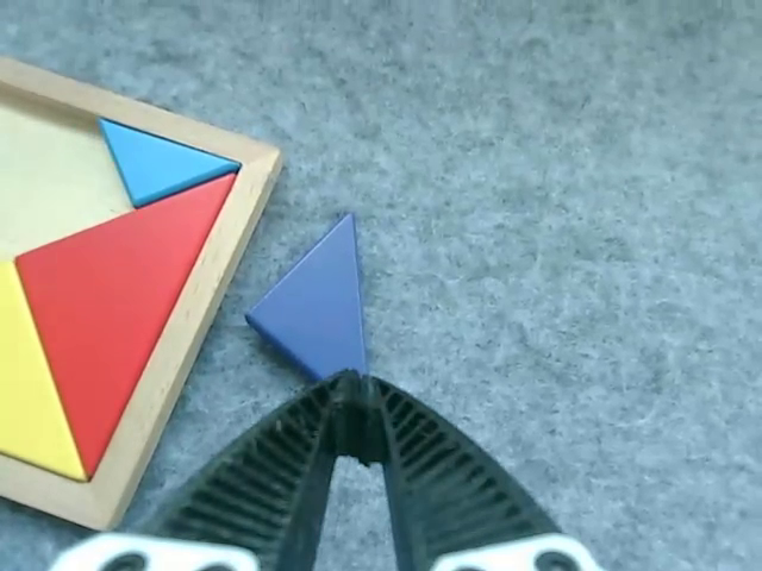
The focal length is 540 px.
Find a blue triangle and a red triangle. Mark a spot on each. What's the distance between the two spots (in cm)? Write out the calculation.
Blue triangle: at (157, 167), depth ≈ 16.8 cm
Red triangle: at (104, 286), depth ≈ 15.6 cm
Offset in the image plane ≈ 3.8 cm
Depth offset = 16.8 - 15.6 = 1.2 cm
Total distance = sqrt(offset in the image plane^2 + depth offset^2) = sqrt(3.8^2 + 1.2^2) = 4.0 cm
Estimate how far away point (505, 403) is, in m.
0.163
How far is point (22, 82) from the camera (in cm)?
17.4
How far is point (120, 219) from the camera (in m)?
0.162
